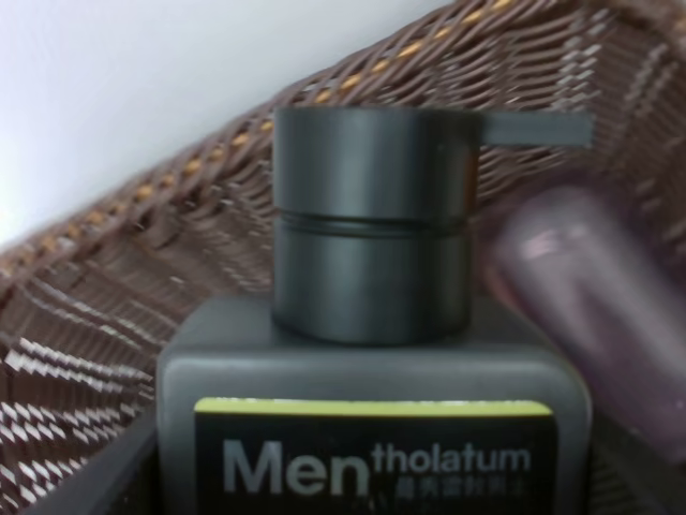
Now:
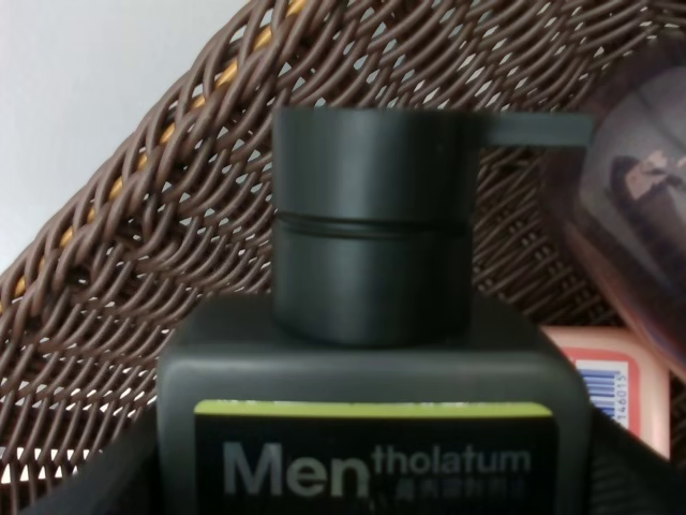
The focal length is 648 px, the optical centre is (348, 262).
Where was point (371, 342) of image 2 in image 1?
moved
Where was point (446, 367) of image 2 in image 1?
moved
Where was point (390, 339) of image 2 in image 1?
moved
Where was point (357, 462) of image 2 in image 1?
moved
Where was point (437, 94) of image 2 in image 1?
hidden
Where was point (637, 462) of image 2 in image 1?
on the gripper
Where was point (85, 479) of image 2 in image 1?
on the gripper
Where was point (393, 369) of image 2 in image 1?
moved
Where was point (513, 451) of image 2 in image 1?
moved
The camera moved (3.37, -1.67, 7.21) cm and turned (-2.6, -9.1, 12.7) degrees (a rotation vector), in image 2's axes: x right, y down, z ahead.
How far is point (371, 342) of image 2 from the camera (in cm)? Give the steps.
Match in image 1: it moved, so can't triangulate
Estimated depth: about 9.3 cm
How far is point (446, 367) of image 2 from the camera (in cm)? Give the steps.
Match in image 1: it moved, so can't triangulate
Estimated depth: about 9.1 cm
